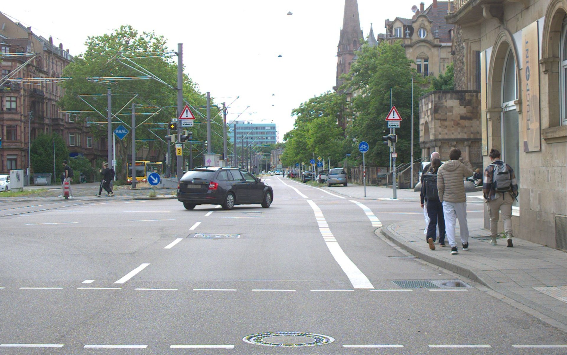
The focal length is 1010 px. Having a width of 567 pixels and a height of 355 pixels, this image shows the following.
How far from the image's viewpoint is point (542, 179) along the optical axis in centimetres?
1760

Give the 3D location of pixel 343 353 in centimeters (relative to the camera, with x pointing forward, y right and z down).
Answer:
(801, 49, 141)

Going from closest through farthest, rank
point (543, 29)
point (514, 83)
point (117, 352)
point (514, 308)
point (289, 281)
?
point (117, 352), point (514, 308), point (289, 281), point (543, 29), point (514, 83)

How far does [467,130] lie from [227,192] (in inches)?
1619

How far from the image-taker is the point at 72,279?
43.9ft

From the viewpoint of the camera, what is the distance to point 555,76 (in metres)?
16.7

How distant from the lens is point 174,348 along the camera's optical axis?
8217 millimetres

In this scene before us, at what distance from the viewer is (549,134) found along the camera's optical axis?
56.0ft

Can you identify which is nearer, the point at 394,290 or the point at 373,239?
the point at 394,290

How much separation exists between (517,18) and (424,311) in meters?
10.3

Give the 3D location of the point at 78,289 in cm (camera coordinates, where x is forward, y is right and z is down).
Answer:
(1217, -244, 137)

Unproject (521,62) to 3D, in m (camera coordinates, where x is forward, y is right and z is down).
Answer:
(20.51, 4.86, -2.23)

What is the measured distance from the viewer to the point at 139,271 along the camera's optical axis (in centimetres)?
1463

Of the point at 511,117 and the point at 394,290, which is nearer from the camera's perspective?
the point at 394,290

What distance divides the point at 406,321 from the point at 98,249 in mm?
9537

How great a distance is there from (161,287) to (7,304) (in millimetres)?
2306

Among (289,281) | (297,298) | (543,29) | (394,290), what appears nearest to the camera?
(297,298)

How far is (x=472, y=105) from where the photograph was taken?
71.9 meters

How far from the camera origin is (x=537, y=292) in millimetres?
11988

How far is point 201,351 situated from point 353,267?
7.73 m

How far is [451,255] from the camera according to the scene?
676 inches

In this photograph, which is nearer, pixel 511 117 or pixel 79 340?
pixel 79 340

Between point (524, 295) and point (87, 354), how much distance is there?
5.82 m
